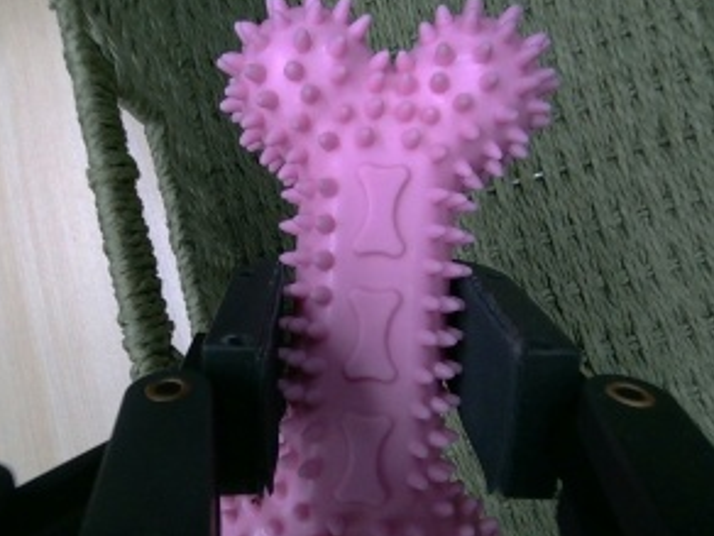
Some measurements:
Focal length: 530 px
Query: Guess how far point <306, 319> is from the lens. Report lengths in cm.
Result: 8.1cm
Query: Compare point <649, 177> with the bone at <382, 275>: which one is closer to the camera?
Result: the bone at <382, 275>
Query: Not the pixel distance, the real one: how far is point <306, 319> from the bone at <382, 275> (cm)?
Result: 1.3cm
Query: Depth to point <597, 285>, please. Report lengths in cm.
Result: 23.3cm
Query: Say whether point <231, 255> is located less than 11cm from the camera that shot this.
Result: no
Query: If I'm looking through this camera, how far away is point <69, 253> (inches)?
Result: 9.8in
